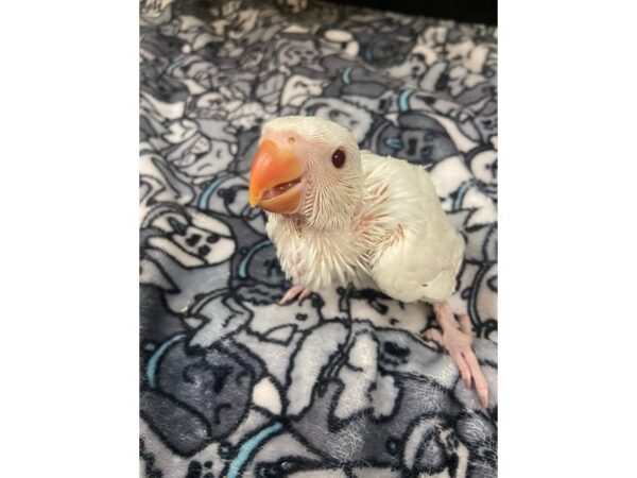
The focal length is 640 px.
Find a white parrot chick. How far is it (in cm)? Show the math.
Pixel: (360, 224)
Endpoints: (262, 135), (487, 390)
Apparent span = sqrt((487 - 262)^2 + (390 - 135)^2) = 340 px
Real span: about 13.5 cm
Distance = focal length * real span / apparent span = 640 * 13.5 / 340 = 25.4 cm
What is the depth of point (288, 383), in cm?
26.9
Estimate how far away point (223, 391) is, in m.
0.267
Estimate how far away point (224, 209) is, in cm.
33.6
